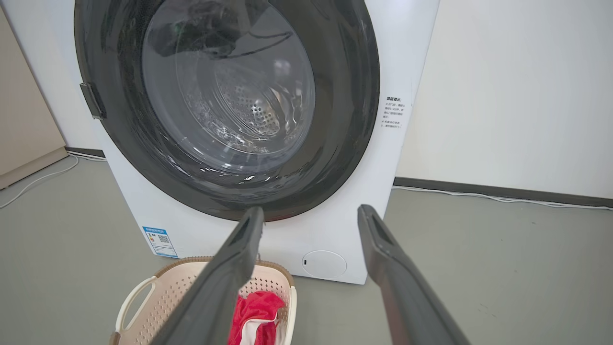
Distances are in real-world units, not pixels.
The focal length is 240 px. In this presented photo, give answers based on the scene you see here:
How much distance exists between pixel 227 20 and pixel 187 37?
74mm

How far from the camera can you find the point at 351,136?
36.0 cm

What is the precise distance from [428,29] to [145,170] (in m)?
0.54

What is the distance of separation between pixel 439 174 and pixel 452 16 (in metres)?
0.52

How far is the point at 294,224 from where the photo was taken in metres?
0.51

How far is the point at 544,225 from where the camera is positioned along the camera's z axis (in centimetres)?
78.6

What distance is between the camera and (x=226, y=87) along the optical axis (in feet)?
1.33

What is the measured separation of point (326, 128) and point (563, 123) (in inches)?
33.28

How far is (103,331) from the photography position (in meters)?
0.51

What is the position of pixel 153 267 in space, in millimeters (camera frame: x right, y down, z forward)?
(-436, 268, 652)

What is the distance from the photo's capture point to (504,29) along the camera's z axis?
1.947ft

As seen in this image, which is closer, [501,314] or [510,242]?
[501,314]

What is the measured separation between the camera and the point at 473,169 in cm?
84.7

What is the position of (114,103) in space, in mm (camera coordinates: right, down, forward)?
(-334, -122, 395)

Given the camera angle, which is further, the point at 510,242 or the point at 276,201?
the point at 510,242

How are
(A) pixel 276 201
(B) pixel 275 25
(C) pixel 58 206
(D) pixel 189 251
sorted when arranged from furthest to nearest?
(C) pixel 58 206, (D) pixel 189 251, (A) pixel 276 201, (B) pixel 275 25

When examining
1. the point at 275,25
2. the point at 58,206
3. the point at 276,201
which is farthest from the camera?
the point at 58,206

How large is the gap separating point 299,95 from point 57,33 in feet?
1.36

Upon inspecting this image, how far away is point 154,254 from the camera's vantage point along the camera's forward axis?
0.66 metres

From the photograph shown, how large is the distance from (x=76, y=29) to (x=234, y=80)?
0.24 m

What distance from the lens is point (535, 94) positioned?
0.67 metres

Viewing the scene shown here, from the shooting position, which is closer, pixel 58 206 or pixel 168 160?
pixel 168 160

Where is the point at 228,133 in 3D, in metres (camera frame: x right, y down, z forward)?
(-0.149, -0.074, 0.446)
